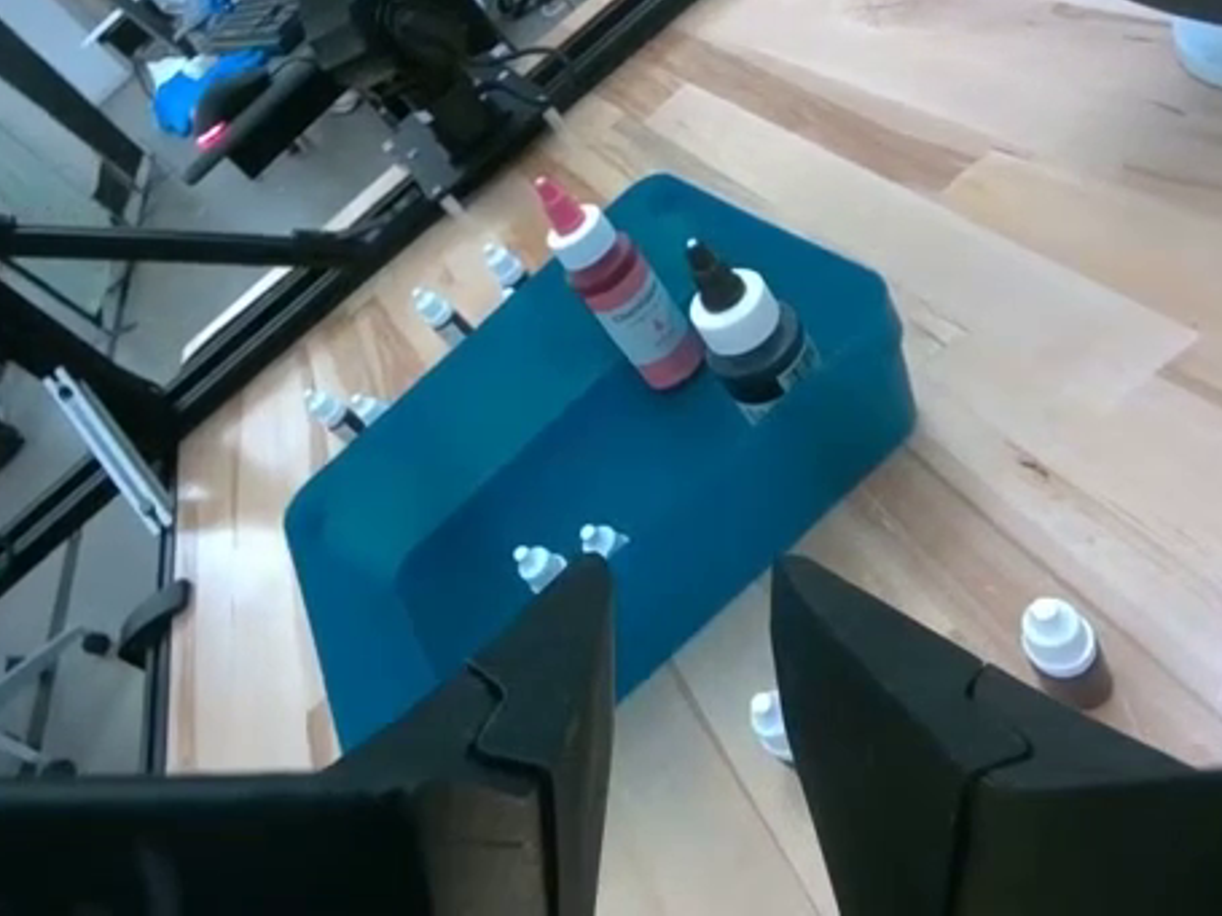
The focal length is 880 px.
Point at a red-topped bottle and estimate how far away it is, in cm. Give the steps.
Location: (613, 280)
Edge pixels: (583, 300), (645, 258)
Apparent size = √((645 - 583)² + (300 - 258)²) = 75 px
Physical size ≈ 3.4 cm
Depth = focal length × physical size / apparent size = 880 × 3.4 / 75 = 39.9 cm
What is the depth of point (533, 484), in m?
0.445
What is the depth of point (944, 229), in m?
0.399
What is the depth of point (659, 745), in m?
0.320
